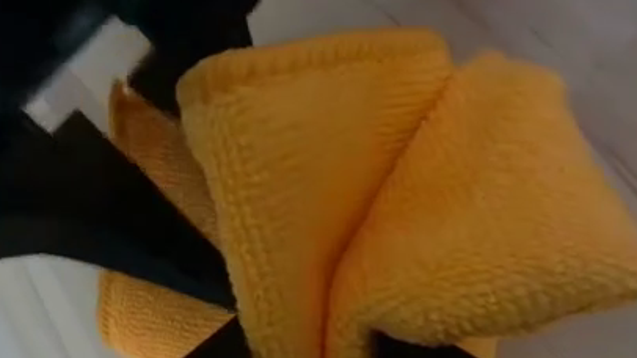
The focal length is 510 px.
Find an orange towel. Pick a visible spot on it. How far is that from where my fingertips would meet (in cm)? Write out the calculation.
Where the fingertips would meet: pixel (329, 338), depth ≈ 11.0 cm
Orange towel: pixel (404, 215), depth ≈ 9.4 cm
Ahead = object depth − fingertip depth = 9.4 − 11.0 = -1.6 cm
Right of the fingertips ≈ 1.2 cm
Down from the fingertips ≈ -2.5 cm
Straight-line distance = √(ahead² + right² + down²) = √((-1.6)² + 1.2² + (-2.5)²) = 3.2 cm
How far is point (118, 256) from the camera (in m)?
0.128
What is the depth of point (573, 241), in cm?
7.7
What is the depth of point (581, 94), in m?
0.128
